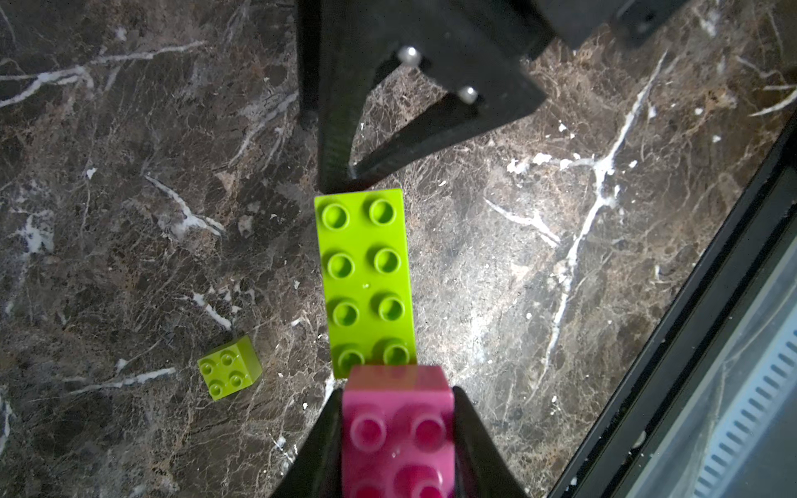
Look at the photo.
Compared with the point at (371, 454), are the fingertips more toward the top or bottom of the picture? top
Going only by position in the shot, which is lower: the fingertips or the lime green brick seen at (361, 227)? the fingertips
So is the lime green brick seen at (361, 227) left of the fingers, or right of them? left
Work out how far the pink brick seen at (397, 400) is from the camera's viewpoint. 7.3cm
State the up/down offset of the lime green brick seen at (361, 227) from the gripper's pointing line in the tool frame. 4.7cm up
